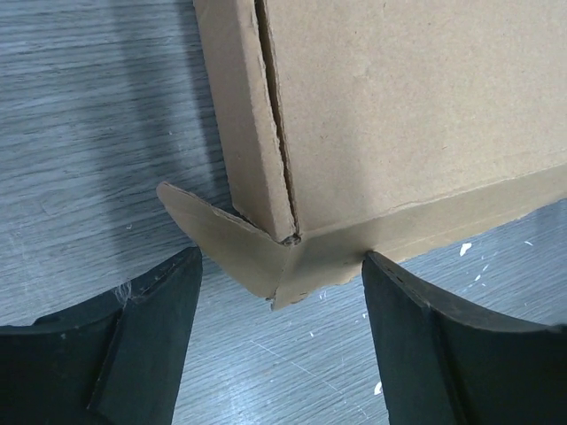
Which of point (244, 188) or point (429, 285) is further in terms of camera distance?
point (244, 188)

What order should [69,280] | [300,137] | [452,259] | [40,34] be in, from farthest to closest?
[452,259] → [69,280] → [40,34] → [300,137]

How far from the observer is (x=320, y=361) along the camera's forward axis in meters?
0.198

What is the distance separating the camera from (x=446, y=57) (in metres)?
0.111

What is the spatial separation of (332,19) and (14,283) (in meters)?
0.146

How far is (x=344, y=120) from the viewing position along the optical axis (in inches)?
3.94

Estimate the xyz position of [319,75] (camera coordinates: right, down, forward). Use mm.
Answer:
(10, -38, 94)

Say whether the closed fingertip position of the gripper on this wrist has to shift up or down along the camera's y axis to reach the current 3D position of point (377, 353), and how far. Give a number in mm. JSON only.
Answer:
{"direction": "down", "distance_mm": 34}

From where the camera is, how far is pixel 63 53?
122 millimetres

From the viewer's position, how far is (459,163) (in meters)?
0.121

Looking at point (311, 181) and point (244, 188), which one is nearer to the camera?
point (311, 181)

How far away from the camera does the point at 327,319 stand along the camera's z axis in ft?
0.633

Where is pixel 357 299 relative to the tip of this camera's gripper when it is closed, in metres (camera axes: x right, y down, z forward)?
(0.044, 0.032, 0.049)

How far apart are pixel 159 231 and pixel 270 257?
0.195ft

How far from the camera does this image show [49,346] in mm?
54

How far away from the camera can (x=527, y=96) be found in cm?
12.8

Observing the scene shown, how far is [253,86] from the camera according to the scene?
91 millimetres

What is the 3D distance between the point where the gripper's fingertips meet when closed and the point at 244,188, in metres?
0.038

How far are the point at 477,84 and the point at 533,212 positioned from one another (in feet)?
0.574

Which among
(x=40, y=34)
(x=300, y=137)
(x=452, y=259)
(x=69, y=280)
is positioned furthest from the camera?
(x=452, y=259)

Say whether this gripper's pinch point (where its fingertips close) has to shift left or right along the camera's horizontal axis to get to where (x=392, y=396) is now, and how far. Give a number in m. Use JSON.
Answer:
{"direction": "right", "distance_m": 0.036}

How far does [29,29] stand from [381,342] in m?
0.162

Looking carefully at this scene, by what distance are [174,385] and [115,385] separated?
0.146ft

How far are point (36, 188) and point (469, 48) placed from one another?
16.1cm

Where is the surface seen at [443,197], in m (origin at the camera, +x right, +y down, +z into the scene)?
(0.056, -0.006, 0.120)

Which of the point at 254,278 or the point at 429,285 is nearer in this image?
the point at 429,285

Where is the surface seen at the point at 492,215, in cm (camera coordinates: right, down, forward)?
(10.4, 0.1, 17.1)
